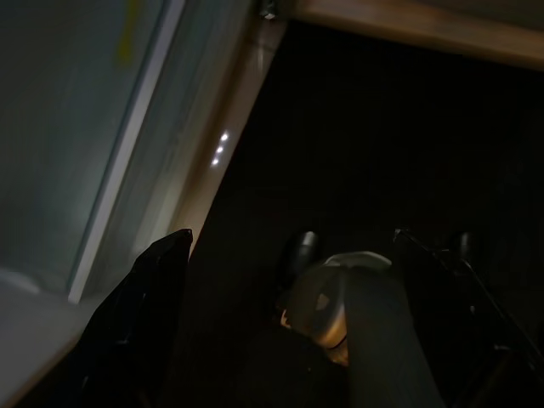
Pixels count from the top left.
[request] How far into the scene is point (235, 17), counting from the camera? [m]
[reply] 0.496m
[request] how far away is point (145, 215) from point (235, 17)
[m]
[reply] 0.311m
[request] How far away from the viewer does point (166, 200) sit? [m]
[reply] 0.492m
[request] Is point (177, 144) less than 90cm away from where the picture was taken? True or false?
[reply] true
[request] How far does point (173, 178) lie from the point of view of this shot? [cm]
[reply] 49.2cm
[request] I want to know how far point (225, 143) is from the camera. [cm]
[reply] 60.4cm
